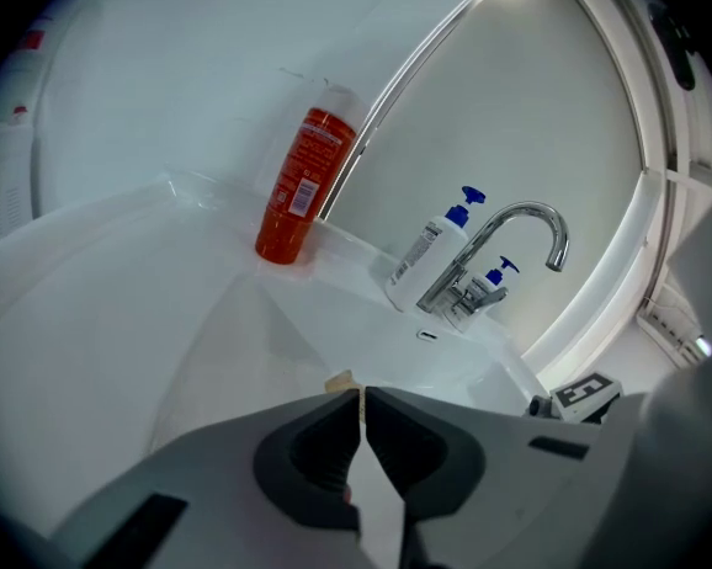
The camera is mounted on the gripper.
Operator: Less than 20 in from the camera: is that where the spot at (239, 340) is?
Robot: Yes
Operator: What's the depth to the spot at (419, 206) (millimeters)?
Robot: 454 mm
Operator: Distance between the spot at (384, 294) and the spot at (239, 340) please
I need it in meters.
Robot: 0.209 m
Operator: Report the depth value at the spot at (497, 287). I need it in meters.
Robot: 0.317 m
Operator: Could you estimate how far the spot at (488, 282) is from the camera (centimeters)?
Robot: 31.9 cm
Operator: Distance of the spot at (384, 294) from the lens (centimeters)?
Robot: 28.5 cm
